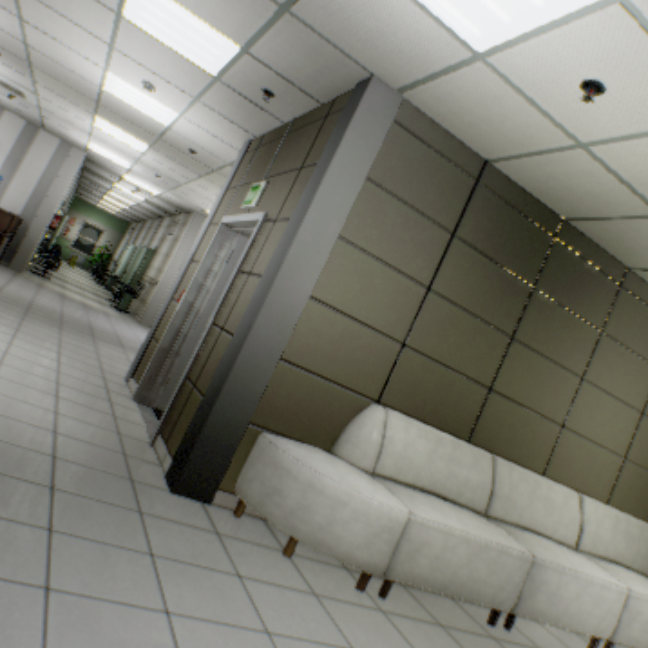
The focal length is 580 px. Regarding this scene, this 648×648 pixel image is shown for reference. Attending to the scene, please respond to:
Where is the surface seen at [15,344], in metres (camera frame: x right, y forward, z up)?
(-3.23, 6.31, -0.20)

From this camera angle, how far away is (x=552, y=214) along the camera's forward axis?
5072mm

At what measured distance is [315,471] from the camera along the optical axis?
12.5ft

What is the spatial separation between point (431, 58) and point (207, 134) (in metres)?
4.83

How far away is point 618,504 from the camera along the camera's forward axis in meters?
5.93

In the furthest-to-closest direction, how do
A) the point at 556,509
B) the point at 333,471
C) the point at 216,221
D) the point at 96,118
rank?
the point at 96,118, the point at 216,221, the point at 556,509, the point at 333,471

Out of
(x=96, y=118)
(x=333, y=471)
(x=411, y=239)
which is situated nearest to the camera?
(x=333, y=471)

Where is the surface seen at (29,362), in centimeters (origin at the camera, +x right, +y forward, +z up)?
(-284, 582, -36)

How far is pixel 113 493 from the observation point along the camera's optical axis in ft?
11.7

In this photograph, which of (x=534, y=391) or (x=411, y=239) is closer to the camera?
(x=411, y=239)

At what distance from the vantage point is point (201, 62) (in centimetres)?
546

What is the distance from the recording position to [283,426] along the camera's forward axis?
4315mm

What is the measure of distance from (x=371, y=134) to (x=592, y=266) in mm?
2612

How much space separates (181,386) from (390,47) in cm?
308

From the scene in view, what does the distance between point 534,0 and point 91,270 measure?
3102 centimetres

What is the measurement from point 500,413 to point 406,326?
1.30m

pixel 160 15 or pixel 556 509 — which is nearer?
pixel 160 15

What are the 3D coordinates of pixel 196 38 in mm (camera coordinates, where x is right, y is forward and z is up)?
(-1104, 5003, 2508)

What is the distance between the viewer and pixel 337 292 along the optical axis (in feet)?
14.2

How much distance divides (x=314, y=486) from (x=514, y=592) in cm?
180

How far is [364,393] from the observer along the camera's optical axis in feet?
14.9

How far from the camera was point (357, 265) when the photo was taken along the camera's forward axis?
4.37 meters

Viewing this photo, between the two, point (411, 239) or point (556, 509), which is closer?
point (411, 239)
